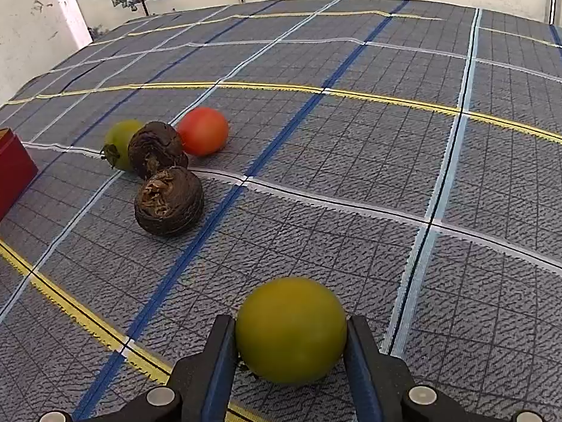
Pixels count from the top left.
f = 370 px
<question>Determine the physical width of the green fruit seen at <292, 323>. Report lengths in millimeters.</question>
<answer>34 millimeters</answer>
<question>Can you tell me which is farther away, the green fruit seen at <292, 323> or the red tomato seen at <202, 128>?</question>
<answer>the red tomato</answer>
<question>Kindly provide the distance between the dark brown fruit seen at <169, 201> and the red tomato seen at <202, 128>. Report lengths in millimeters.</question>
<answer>62 millimeters</answer>
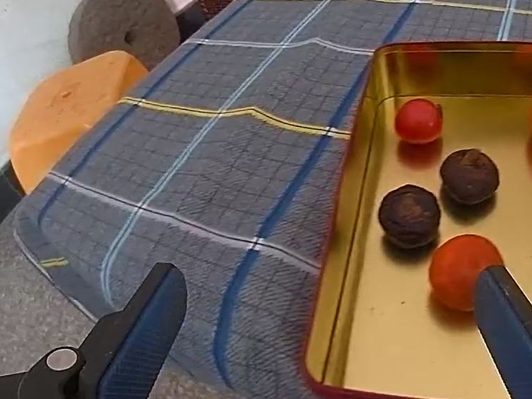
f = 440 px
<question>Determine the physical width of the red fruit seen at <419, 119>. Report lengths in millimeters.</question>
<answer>31 millimeters</answer>
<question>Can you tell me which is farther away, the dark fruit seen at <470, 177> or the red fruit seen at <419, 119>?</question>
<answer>the red fruit</answer>
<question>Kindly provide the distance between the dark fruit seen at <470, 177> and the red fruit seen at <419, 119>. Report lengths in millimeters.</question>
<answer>56 millimeters</answer>
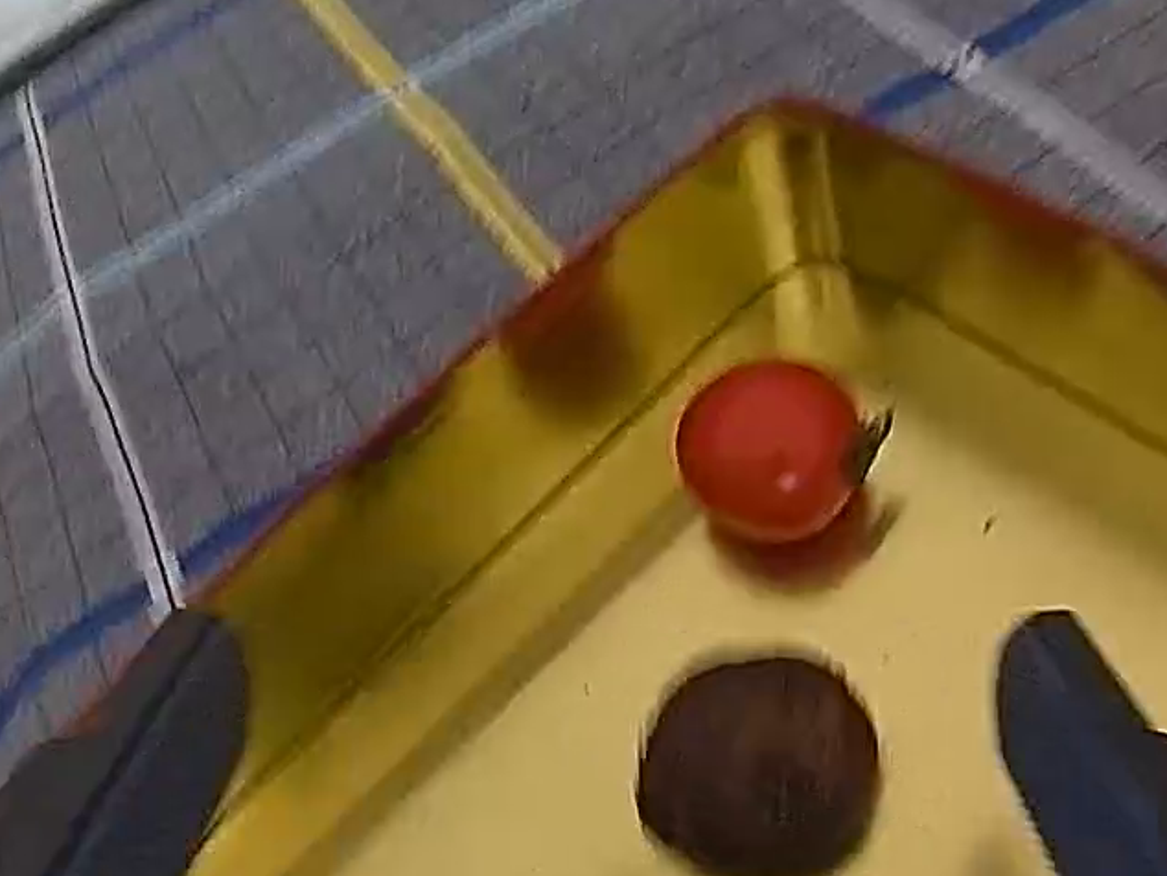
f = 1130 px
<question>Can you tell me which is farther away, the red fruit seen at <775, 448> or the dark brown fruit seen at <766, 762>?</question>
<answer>the red fruit</answer>
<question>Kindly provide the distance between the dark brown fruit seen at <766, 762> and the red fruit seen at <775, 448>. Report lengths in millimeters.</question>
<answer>51 millimeters</answer>
